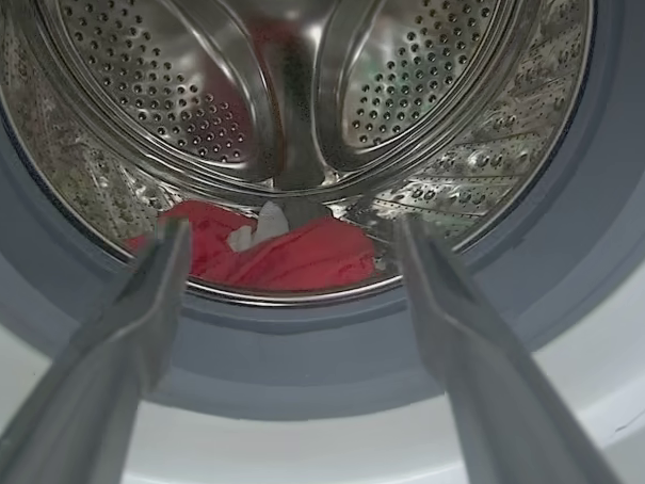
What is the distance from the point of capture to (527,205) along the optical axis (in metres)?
0.314

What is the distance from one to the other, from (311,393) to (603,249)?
0.168 metres

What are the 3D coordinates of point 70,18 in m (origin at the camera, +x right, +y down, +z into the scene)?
(-0.269, -0.238, 0.536)

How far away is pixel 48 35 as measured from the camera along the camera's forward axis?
54.0cm

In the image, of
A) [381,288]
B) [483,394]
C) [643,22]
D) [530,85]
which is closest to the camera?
[483,394]

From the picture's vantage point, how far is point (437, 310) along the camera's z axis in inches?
3.39

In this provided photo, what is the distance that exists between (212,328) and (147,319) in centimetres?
25.0

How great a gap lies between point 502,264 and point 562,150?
72 millimetres

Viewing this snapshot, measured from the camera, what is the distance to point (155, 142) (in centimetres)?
62.6

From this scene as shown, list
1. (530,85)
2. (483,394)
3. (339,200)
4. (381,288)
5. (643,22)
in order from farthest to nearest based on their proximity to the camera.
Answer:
(339,200) → (530,85) → (381,288) → (643,22) → (483,394)

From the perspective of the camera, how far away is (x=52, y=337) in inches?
10.33

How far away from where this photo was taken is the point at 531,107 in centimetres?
52.0

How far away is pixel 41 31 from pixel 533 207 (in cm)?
52.0

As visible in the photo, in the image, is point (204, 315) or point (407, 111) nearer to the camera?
point (204, 315)

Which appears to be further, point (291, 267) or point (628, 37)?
point (291, 267)

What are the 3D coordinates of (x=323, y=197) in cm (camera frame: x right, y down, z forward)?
(0.1, -5.5, 65.9)

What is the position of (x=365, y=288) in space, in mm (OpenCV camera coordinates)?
(29, 32, 372)

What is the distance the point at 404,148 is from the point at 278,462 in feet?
1.368

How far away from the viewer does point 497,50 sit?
58.3 centimetres

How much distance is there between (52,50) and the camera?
54.9cm

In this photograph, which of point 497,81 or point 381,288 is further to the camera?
point 497,81

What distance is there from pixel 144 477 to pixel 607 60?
13.77 inches

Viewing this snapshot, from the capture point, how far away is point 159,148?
629mm
